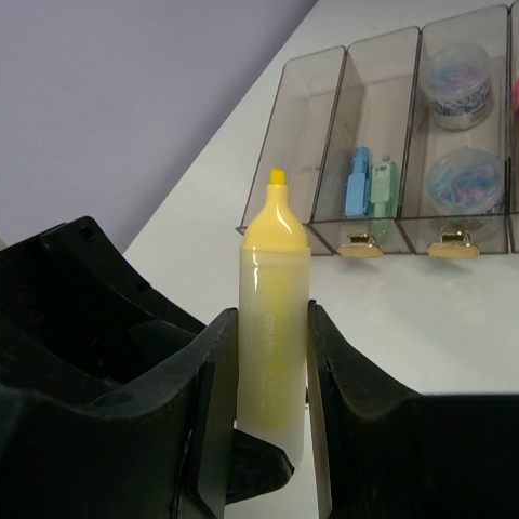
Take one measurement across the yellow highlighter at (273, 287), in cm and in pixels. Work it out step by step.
Physical size ≈ 8.9 cm
Opposite edges: (268, 441), (278, 170)
Apparent size = √((278 − 268)² + (441 − 170)²) = 271 px
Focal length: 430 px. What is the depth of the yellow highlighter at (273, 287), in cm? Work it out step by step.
Depth = focal length × physical size / apparent size = 430 × 8.9 / 271 = 14.1 cm
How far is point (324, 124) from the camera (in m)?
0.51
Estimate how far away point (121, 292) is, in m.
0.17
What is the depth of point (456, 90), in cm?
38.7
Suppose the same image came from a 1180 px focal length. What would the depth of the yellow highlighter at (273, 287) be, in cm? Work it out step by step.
Depth = focal length × physical size / apparent size = 1180 × 8.9 / 271 = 38.8 cm
